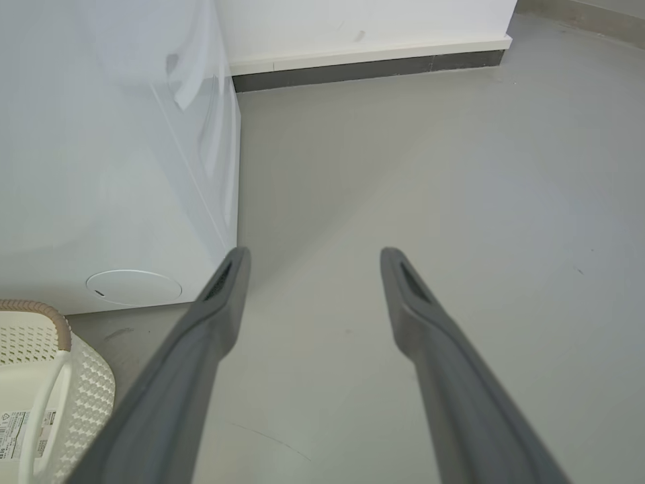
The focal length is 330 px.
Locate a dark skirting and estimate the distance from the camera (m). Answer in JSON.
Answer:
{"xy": [365, 67], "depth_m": 0.828}

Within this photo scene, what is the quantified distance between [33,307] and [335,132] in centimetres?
61.5

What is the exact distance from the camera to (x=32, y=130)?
223mm

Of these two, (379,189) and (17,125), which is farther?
(379,189)

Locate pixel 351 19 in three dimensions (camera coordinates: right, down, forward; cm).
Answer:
(6.3, -49.8, 73.4)

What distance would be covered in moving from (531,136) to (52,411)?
91.0 centimetres

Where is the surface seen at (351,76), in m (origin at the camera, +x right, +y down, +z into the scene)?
(0.073, -0.424, 0.846)

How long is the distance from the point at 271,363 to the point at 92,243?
27.1 cm

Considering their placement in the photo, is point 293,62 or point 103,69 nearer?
point 103,69

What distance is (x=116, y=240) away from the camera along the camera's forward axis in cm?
34.0

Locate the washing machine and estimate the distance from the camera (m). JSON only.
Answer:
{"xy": [83, 169], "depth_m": 0.259}

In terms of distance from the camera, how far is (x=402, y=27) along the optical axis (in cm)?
76.2

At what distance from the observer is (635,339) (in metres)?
0.471

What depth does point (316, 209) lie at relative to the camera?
0.621 meters

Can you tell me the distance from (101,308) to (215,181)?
248 mm

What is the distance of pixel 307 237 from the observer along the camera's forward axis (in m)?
0.585

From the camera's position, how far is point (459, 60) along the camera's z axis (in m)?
0.842

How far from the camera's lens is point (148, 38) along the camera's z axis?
27.4 cm

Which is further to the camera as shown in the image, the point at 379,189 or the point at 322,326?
the point at 379,189
